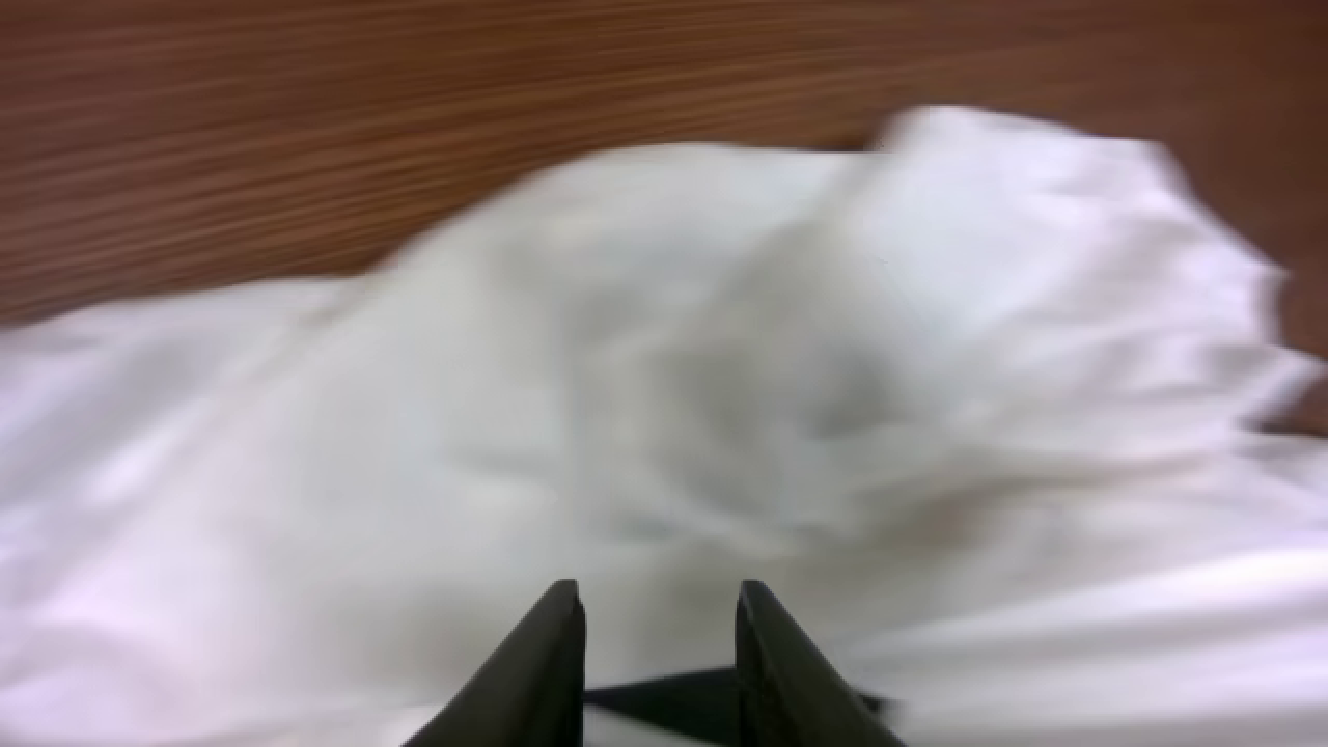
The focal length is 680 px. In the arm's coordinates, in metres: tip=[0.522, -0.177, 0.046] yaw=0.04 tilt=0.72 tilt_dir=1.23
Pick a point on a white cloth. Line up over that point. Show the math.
White cloth: pixel (882, 380)
Spot straight below the gripper: (584, 579)
Error right in the image ~ 0.079 m
Error up in the image ~ 0.049 m
Image right, in the arm's axes = (cos(yaw), sin(yaw)) = (cos(0.04), sin(0.04)) = (0.999, 0.040)
Image up, in the arm's axes = (-sin(yaw), cos(yaw)) = (-0.040, 0.999)
Move = error right * image right + error up * image up = 0.079 * (0.999, 0.040) + 0.049 * (-0.040, 0.999) = (0.077, 0.052) m
New position = tip + move = (0.522, -0.177) + (0.077, 0.052) = (0.599, -0.125) m
Distance to move = sqrt(0.077**2 + 0.052**2) = 0.093 m
Lined up before moving (within 0.02 m)? 0.093 >= 0.02, so no
